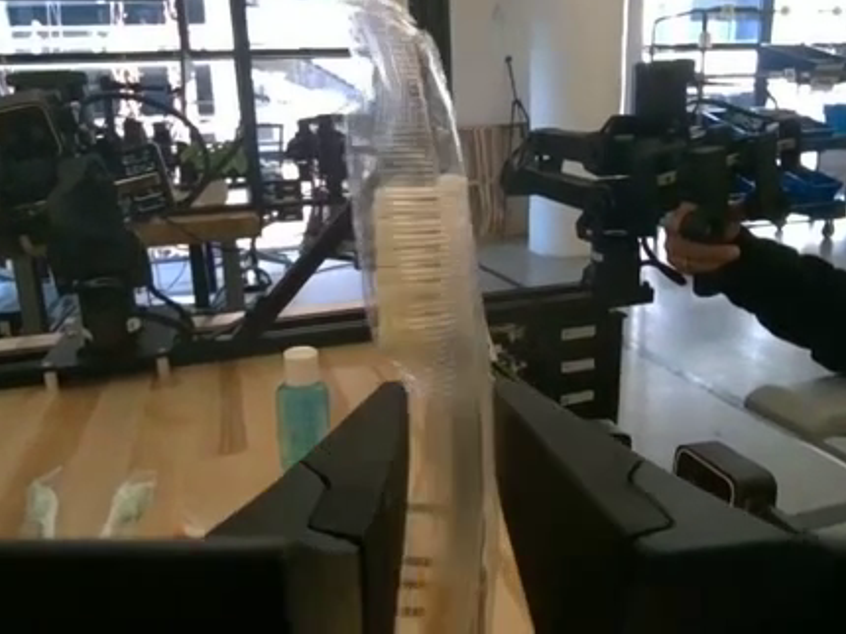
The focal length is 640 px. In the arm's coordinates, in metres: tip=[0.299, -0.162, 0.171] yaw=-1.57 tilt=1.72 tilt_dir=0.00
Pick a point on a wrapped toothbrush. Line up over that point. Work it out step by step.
Wrapped toothbrush: at (423, 300)
Spot straight below the gripper: (456, 396)
Error right in the picture ≈ -0.005 m
Error up in the picture ≈ 0.001 m
Picture right, in the arm's axes = (cos(yaw), sin(yaw)) = (cos(-1.57), sin(-1.57)) = (0.001, -1.000)
Picture up, in the arm's axes = (-sin(yaw), cos(yaw)) = (1.000, 0.001)
Move = error right × picture right + error up × picture up = -0.005 × (0.001, -1.000) + 0.001 × (1.000, 0.001) = (0.001, 0.005) m
Goal = tip + move = (0.299, -0.162) + (0.001, 0.005) = (0.300, -0.157) m
Length of the move = √(0.001² + 0.005²) = 0.005 m
Already lined up (within 0.02 m)? 0.005 < 0.02, so yes
